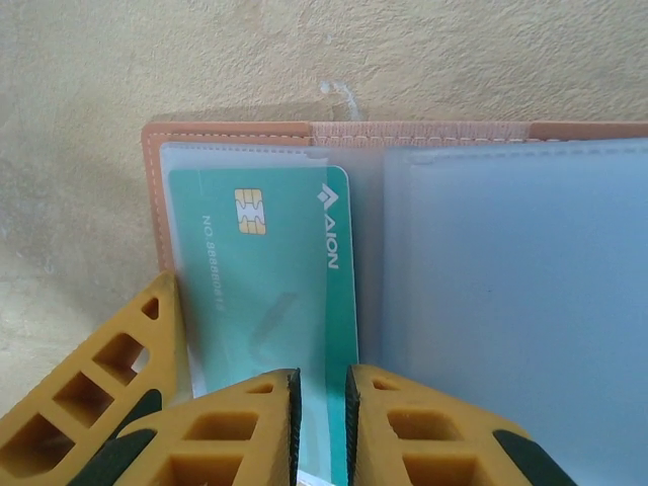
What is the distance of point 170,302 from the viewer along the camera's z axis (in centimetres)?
10.9

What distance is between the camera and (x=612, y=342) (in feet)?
0.231

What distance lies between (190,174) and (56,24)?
75mm

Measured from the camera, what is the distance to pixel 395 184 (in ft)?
0.281

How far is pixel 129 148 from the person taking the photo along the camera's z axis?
124 millimetres

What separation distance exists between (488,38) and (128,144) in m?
0.104

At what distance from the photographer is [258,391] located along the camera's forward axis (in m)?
0.080

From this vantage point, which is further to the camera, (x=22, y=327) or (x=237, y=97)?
(x=22, y=327)

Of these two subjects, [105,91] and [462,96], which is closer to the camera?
[462,96]

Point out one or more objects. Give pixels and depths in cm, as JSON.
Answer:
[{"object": "card holder", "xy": [233, 132], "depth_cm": 10.4}, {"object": "teal card", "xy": [268, 289], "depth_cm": 9.6}]

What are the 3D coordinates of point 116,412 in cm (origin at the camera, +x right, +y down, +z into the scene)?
(-4.6, 3.8, 8.8)

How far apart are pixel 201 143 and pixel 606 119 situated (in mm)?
90

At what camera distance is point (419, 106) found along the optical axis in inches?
3.24

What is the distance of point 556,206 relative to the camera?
0.068 meters

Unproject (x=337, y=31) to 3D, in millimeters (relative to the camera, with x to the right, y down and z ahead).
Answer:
(3, -45, 86)

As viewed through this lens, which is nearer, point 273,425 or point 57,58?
point 273,425

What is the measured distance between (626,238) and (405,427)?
0.162 ft

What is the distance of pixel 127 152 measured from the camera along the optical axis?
0.125 meters
